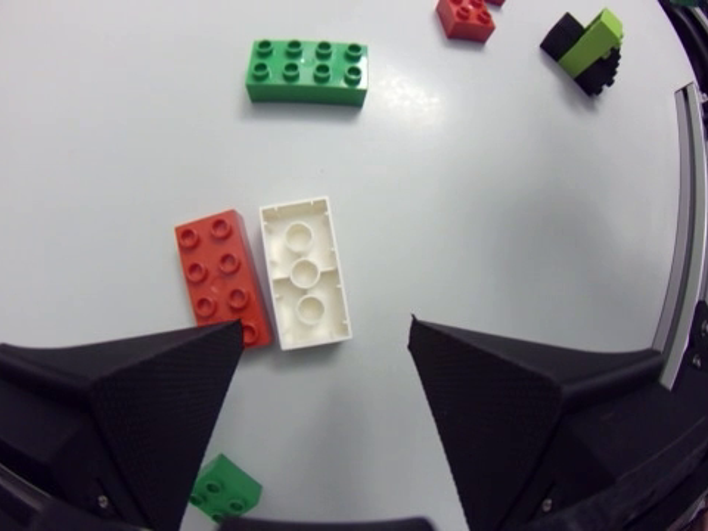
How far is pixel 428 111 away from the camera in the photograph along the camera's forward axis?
17.6 centimetres

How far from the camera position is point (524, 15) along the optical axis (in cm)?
19.3

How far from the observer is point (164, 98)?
0.158 metres

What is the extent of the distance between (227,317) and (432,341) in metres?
0.089

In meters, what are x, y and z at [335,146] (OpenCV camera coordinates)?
(-0.009, -0.062, 0.168)

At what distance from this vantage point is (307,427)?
0.161 m

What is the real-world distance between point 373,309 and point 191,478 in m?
0.116

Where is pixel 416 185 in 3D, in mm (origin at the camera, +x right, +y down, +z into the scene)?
(34, -42, 173)

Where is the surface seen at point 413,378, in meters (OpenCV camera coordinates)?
(0.032, 0.060, 0.169)

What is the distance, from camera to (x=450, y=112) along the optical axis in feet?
0.582

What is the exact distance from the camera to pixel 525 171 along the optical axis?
0.597 feet

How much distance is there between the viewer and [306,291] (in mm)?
148

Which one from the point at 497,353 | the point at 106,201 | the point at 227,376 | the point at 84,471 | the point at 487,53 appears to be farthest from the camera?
the point at 487,53

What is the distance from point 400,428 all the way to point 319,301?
0.283ft

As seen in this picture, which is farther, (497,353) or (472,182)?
(472,182)

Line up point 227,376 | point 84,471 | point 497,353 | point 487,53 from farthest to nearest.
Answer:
1. point 487,53
2. point 227,376
3. point 497,353
4. point 84,471

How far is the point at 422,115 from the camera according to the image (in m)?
0.175

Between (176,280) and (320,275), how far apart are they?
3.05 inches

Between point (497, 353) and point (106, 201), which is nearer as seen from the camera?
point (497, 353)

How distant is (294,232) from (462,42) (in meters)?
0.173

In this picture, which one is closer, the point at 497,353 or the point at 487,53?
the point at 497,353

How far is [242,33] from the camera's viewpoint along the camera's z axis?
16.4 cm

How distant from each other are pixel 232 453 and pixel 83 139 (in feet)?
0.697
